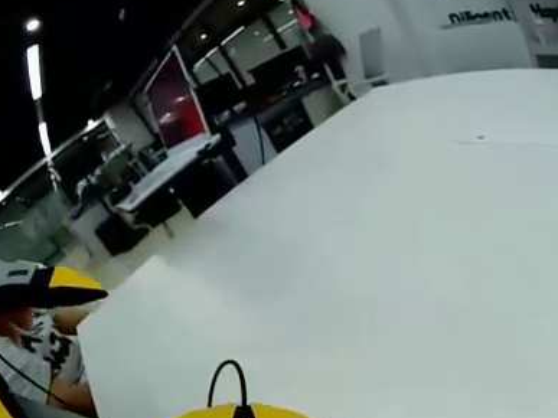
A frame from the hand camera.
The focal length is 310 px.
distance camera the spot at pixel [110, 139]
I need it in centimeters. 443 cm
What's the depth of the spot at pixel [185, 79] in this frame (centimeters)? 61 cm
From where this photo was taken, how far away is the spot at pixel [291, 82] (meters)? 2.65 m
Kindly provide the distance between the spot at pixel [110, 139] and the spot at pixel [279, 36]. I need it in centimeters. 319 cm
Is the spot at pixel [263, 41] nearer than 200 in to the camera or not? yes
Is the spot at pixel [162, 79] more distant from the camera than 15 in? yes
